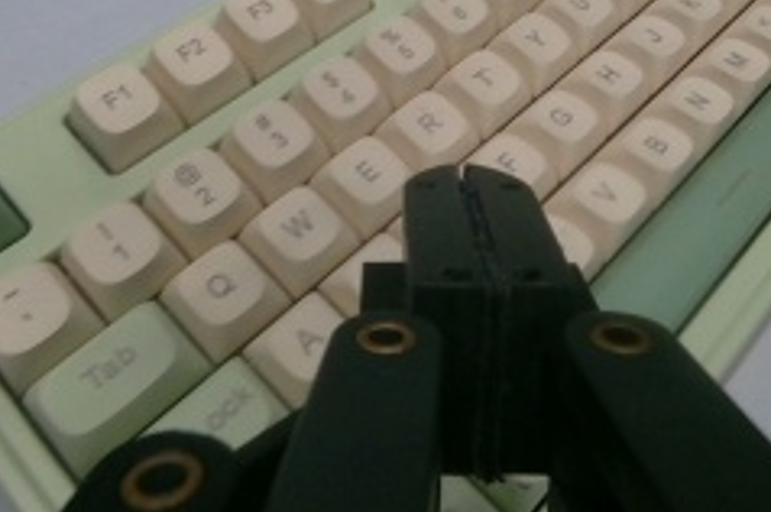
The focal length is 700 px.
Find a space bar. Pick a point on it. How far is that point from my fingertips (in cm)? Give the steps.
Where the fingertips would meet: at (449, 225), depth ≈ 11.2 cm
Space bar: at (665, 273), depth ≈ 13.8 cm
Ahead = object depth − fingertip depth = 13.8 − 11.2 = 2.6 cm
Right of the fingertips ≈ 4.5 cm
Down from the fingertips ≈ 1.1 cm
Distance = √(ahead² + right² + down²) = √(2.6² + 4.5² + 1.1²) = 5.3 cm
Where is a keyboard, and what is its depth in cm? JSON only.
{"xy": [649, 14], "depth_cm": 17.9}
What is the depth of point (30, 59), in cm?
19.8
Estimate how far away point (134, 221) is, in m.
0.130
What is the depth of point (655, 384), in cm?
6.1
